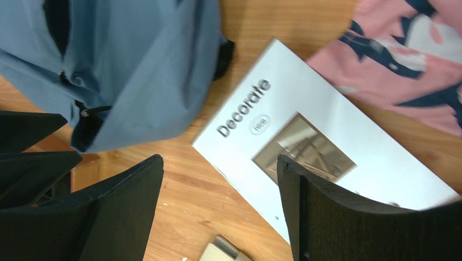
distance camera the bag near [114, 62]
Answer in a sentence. As far as I can tell, the bag near [114, 62] is 34.7 cm from the camera.
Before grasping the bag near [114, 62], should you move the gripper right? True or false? false
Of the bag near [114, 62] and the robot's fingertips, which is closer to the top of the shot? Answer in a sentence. The bag near [114, 62] is nearer the top of the shot than the robot's fingertips.
